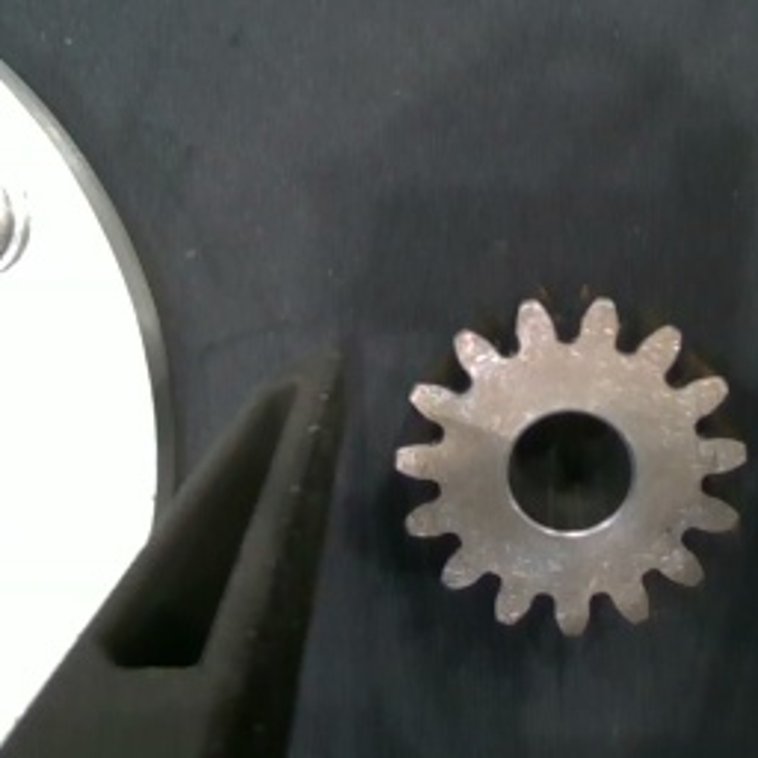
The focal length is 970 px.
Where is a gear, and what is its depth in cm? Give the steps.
Position in the image: (590, 561)
Edges: (407, 475), (744, 461)
Size in pixels = sqrt((744 - 407)^2 + (475 - 461)^2) = 337 px
Real size: about 4.2 cm
Distance from the camera = focal length * real size / size in pixels = 970 * 4.2 / 337 = 12.1 cm
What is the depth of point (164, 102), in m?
0.13
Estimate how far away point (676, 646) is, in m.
0.14
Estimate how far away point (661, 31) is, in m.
0.13
